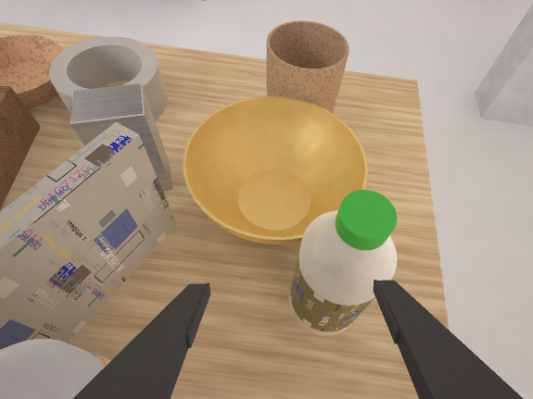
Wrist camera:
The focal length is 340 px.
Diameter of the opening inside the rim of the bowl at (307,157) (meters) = 0.16
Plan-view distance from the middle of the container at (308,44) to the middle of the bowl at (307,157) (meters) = 0.13
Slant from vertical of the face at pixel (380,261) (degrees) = 31
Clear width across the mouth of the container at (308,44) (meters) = 0.08
